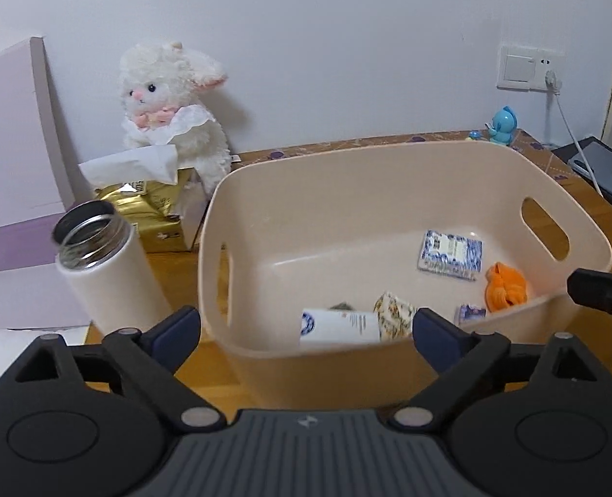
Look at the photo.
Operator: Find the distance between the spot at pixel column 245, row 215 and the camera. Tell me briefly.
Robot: The camera sees the spot at pixel column 245, row 215 at a depth of 338 mm.
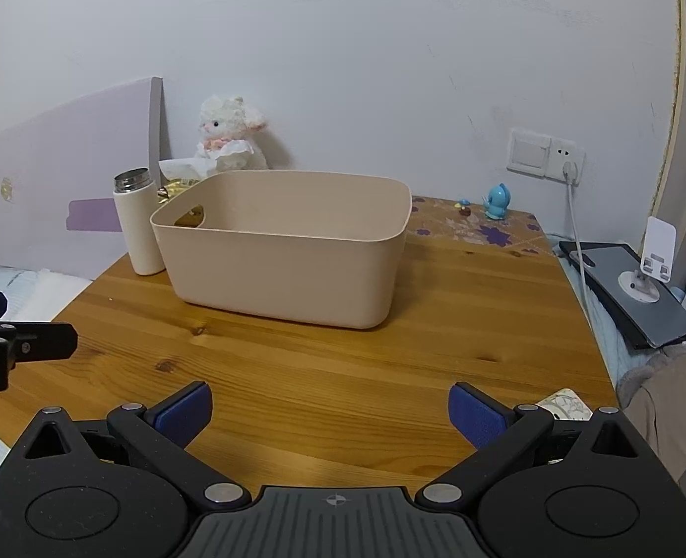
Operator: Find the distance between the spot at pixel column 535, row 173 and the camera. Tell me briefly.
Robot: The camera sees the spot at pixel column 535, row 173 at a depth of 682 mm.
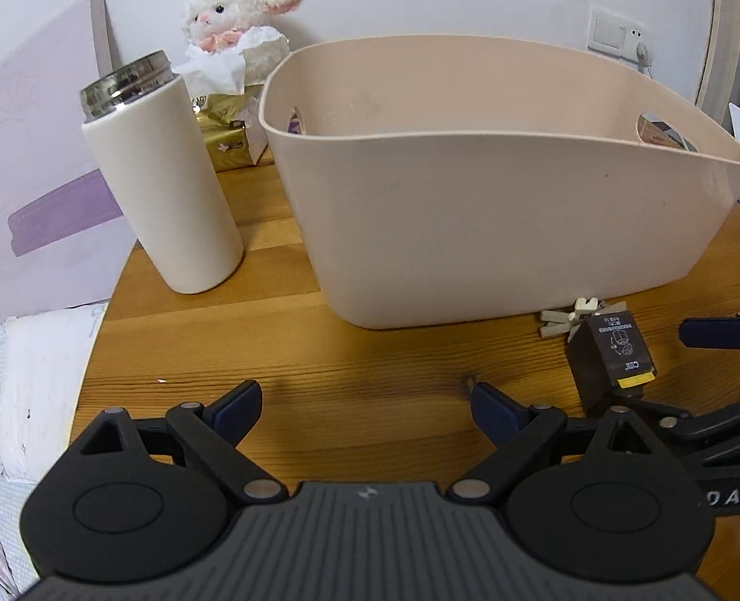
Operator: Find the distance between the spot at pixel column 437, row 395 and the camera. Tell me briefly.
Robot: The camera sees the spot at pixel column 437, row 395 at a depth of 169 mm.
